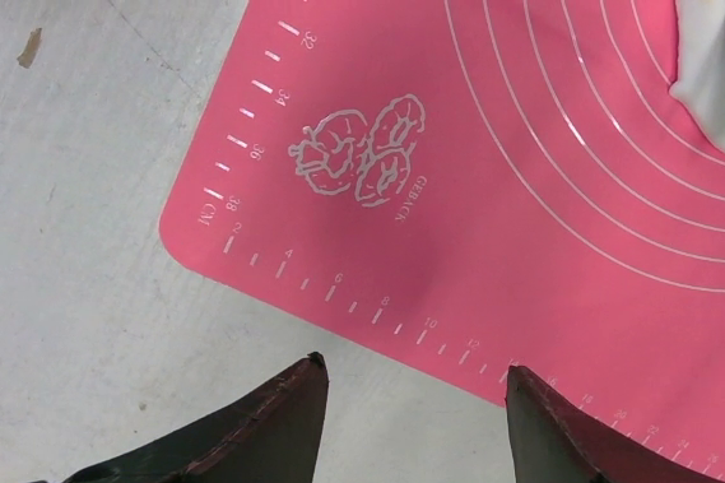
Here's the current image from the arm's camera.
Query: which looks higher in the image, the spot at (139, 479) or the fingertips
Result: The fingertips
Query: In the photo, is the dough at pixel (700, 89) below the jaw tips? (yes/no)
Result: No
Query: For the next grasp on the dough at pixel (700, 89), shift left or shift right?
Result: Right
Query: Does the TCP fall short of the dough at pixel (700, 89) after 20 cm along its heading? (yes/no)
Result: No
